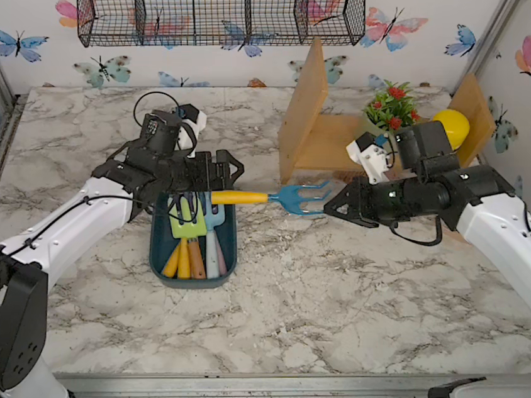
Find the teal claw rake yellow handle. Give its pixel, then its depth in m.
(184, 249), 0.919 m
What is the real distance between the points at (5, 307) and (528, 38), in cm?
110.1
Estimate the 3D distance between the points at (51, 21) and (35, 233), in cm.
71.8
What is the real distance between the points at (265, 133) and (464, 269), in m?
0.51
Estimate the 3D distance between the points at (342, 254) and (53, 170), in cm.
66.1
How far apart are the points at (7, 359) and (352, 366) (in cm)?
61.0
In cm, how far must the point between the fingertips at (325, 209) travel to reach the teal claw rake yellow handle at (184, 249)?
28.9
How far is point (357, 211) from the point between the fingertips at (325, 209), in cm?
11.1
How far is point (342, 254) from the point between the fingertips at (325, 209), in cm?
20.5
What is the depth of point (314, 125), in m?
0.89
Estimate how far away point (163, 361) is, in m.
0.83
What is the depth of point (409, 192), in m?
0.66
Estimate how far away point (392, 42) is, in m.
1.16
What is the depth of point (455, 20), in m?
1.10
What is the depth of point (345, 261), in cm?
94.3
